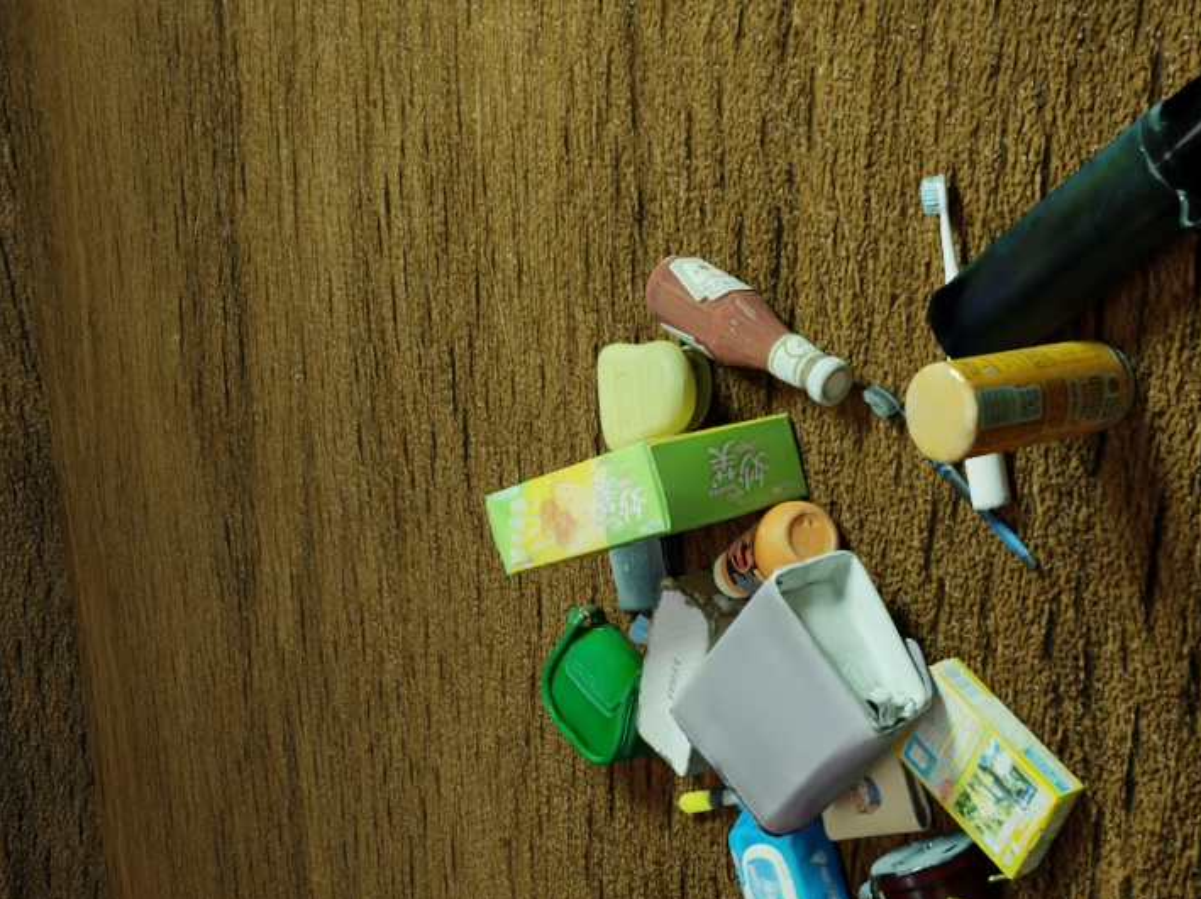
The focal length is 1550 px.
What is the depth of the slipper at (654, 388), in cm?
125.4
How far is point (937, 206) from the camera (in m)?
1.018
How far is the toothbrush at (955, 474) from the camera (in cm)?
107.7
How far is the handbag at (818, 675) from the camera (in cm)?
115.9
